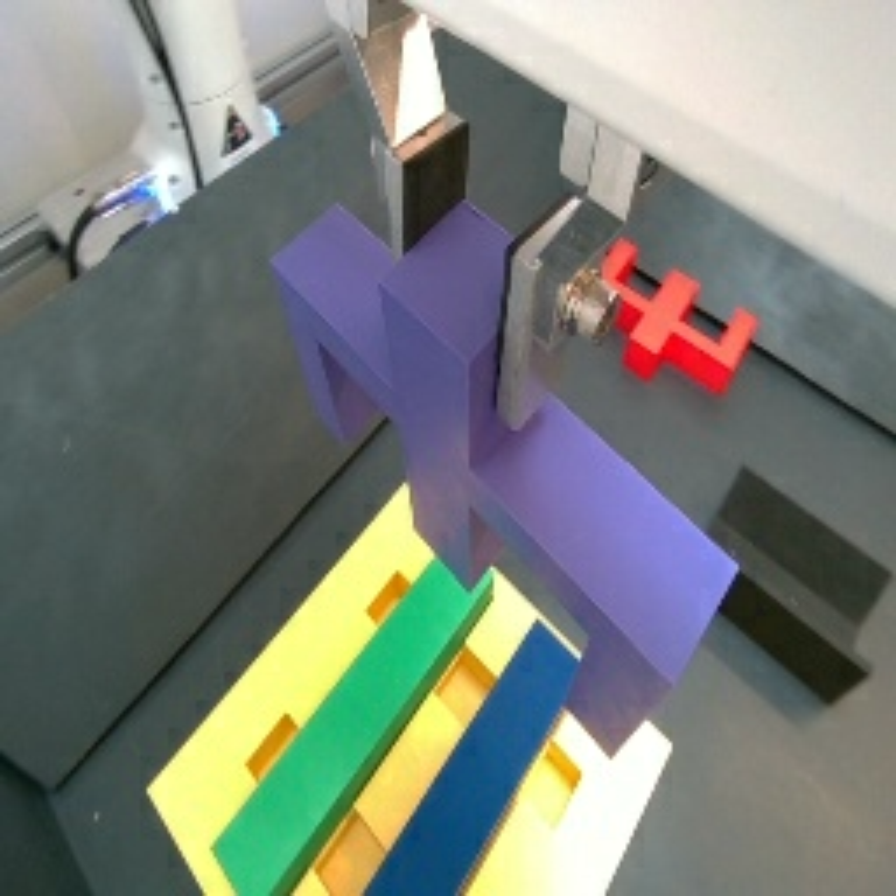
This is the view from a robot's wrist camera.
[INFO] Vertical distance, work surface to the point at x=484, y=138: 0.091 m
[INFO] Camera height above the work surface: 0.409 m
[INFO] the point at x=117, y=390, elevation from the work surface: 0.116 m
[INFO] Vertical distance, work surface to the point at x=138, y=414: 0.102 m
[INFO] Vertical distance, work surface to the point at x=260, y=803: 0.080 m
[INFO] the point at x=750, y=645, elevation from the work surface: 0.000 m
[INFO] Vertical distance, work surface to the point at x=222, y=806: 0.053 m
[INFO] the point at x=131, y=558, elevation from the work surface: 0.056 m
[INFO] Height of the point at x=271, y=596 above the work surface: 0.000 m
